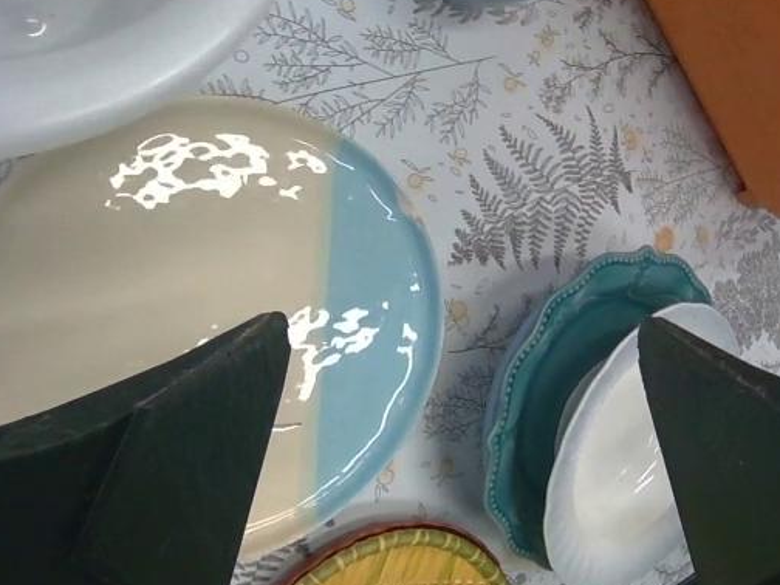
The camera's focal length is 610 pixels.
lateral correction for the bin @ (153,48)	Left.
closest to fingertips between the cream-blue plate @ (186,294) and the woven plate @ (395,582)	The cream-blue plate.
end effector to the bin axial	0.038 metres.
